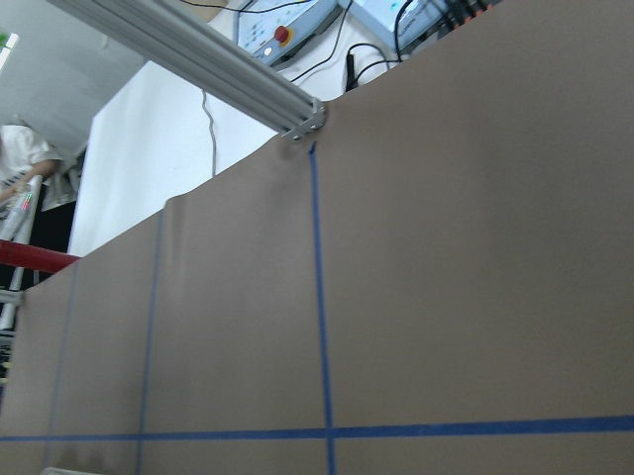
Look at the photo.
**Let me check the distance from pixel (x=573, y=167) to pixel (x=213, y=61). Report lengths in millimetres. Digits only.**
361

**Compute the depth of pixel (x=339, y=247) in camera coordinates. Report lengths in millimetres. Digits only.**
529

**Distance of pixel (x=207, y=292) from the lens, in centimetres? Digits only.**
69.2

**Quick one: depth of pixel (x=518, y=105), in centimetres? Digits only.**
42.1

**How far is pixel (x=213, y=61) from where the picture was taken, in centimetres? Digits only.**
48.5

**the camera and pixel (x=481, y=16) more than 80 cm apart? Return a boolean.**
false

